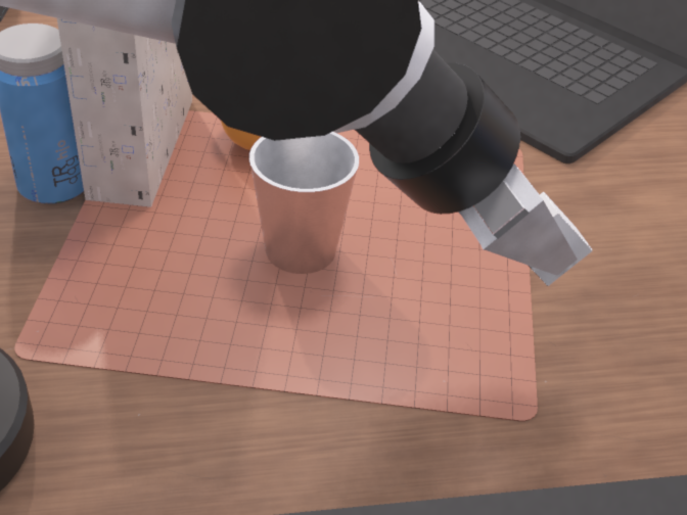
What's the front-to-back distance from the jar at 36,112 to the laptop at 577,59, relative to the camera?
1) 26.1cm 2) 14.0cm
-> 1)
What's the front-to-back distance from the spot at 262,39 to the spot at 83,173, relative to the camera?
1) 37.3cm 2) 129.4cm 3) 241.1cm 4) 69.5cm
-> 1)
What's the front-to-back distance from the spot at 337,510 to the spot at 475,165, relative to the camera?
1) 98.0cm 2) 51.3cm 3) 26.9cm 4) 187.1cm
-> 3)
What's the front-to-back distance from the spot at 262,476 to the spot at 538,45, relative to the camera?
1) 39.1cm 2) 9.6cm 3) 19.3cm
-> 1)
What's the front-to-back distance from the cup at 303,213 to the spot at 169,57, relative to the camera?
1) 4.0cm 2) 2.5cm 3) 10.5cm 4) 6.5cm
-> 3)
distance from the cup at 303,213 to the laptop at 577,59?
1) 42.9cm 2) 91.3cm 3) 20.1cm
-> 1)
I'm wondering how far the jar at 36,112 is from the spot at 337,510.
1) 56.1cm 2) 14.5cm 3) 110.4cm 4) 28.5cm
-> 1)
